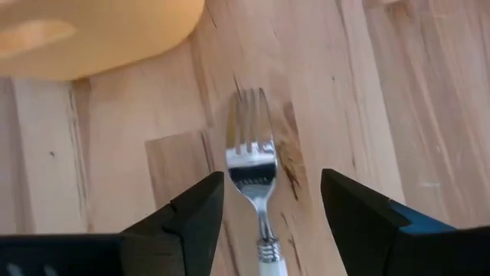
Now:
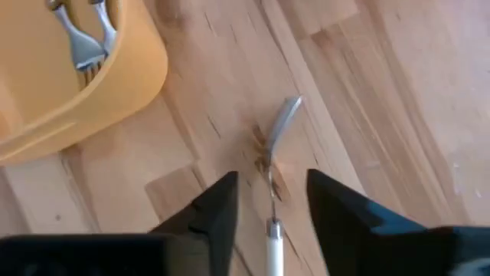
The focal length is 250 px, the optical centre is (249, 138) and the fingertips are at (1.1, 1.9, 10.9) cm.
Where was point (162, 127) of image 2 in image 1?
[181, 80]
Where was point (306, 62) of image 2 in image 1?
[370, 37]
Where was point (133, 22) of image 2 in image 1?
out of view
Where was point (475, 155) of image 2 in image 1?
out of view
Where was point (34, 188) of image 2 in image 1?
[37, 116]
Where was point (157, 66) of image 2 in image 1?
[188, 5]
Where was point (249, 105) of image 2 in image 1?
[286, 76]
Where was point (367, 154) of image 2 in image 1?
[424, 170]
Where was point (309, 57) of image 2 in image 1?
[376, 31]
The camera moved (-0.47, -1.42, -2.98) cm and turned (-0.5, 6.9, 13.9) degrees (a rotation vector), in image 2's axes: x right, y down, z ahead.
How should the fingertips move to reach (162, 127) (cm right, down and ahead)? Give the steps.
Same point in image 1: (181, 80)
Lens distortion: small
Corrected for the turn = (181, 80) rotated by (0.5, -6.9, -13.9) degrees = (134, 98)
Disparity in y = 98 - 127 = -29 px
Pixels from centre = 98 - 138 = -40 px
Depth = (focal length * move down - pixels from centre * move ahead) / disparity = (250 * (-1.42) - (-40) * (-2.98)) / (-29) = (-355 - 119.2) / (-29) = -474.2 / (-29) = 16.4 cm
Right of the camera = (x - centre x) * depth / focal length = (162 - 249) * 16.4 / 250 = -5.7 cm
Down from the camera = (y - centre y) * depth / focal length = (127 - 138) * 16.4 / 250 = -0.7 cm
From the fingertips = (right, down, depth) - fingertips = (-5.7, -0.7, 16.4) - (1.1, 1.9, 10.9) = (-6.8, -2.6, 5.5) cm
Between the fingers? no
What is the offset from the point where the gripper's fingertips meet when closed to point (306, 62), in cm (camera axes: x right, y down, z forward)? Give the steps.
Same point in image 1: (370, 37)
Lens distortion: small
Corrected for the turn = (370, 37) rotated by (0.5, -6.9, -13.9) degrees = (309, 17)
Disparity in y = 17 - 62 = -45 px
Pixels from centre = 17 - 138 = -121 px
Depth = (focal length * move down - pixels from centre * move ahead) / disparity = (250 * (-1.42) - (-121) * (-2.98)) / (-45) = (-355 - 360.58) / (-45) = -715.58 / (-45) = 15.9 cm
Right of the camera = (x - centre x) * depth / focal length = (306 - 249) * 15.9 / 250 = 3.6 cm
Down from the camera = (y - centre y) * depth / focal length = (62 - 138) * 15.9 / 250 = -4.8 cm
From the fingertips = (right, down, depth) - fingertips = (3.6, -4.8, 15.9) - (1.1, 1.9, 10.9) = (2.5, -6.7, 5.0) cm
Between the fingers? no
